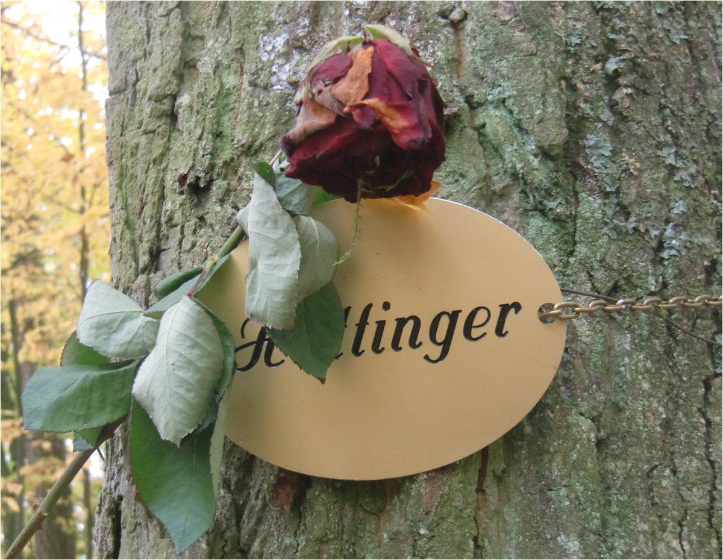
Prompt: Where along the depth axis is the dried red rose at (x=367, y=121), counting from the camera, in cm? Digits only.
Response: 18.8

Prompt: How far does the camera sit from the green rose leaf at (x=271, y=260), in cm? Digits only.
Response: 20.7

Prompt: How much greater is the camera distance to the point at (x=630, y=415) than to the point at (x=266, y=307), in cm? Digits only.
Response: 3.1

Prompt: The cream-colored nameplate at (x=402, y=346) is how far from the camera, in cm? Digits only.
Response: 23.2

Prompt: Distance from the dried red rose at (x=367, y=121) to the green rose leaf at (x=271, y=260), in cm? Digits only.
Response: 5.0

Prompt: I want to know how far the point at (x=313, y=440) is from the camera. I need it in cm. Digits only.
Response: 23.1

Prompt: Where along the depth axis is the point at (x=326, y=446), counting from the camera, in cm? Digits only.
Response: 23.0

